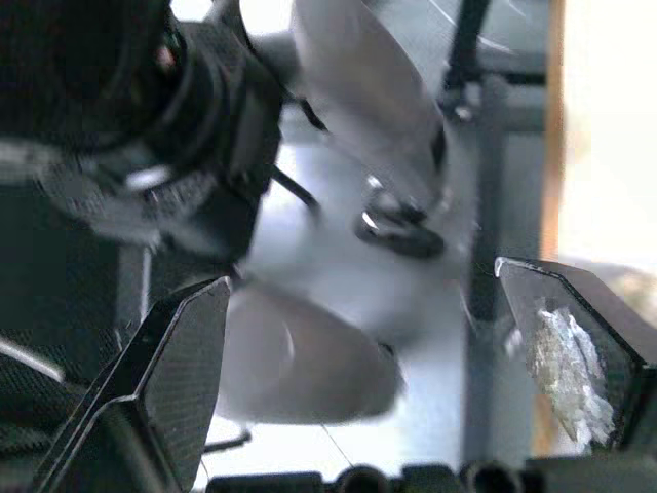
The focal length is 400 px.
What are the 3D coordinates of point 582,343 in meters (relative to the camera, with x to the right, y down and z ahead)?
(0.046, 0.017, 0.073)

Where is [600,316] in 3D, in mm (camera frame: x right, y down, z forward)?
(47, 12, 69)

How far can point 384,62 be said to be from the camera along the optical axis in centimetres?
29.0

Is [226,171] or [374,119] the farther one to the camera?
[374,119]

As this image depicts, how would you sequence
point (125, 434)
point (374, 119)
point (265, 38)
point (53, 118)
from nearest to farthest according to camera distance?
1. point (125, 434)
2. point (53, 118)
3. point (265, 38)
4. point (374, 119)

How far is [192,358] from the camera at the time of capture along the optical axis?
0.08 m

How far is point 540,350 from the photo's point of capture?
87 mm

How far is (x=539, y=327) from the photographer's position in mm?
88

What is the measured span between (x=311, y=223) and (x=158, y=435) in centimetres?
85.2

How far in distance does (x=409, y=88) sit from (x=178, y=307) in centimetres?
29.9

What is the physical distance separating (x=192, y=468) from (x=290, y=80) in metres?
0.25

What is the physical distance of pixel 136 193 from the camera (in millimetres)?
179

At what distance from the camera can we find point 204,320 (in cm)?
9.2

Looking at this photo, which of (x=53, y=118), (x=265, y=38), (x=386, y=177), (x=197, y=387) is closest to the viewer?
(x=197, y=387)

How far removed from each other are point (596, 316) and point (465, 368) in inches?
30.35

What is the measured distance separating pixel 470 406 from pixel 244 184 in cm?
71.6

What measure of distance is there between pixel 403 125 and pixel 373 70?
0.240 feet

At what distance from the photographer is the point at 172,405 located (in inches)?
2.80

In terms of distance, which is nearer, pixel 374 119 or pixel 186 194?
pixel 186 194

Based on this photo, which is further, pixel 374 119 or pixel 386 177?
pixel 386 177

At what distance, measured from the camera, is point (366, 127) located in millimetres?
327

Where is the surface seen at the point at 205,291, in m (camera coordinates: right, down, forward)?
(-0.030, 0.010, 0.095)

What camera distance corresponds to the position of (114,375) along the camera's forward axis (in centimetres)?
6.6
